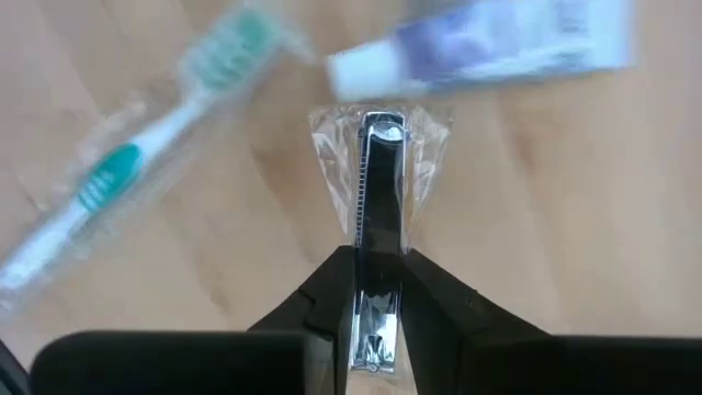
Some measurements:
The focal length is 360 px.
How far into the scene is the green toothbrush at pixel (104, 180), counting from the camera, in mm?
approx. 128 mm

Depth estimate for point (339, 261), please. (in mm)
approx. 91 mm

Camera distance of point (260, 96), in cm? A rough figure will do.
approx. 13 cm

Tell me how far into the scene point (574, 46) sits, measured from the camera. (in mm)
approx. 120 mm

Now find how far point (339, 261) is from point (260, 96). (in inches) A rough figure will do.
approx. 3 in

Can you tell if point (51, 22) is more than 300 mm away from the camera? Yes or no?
no

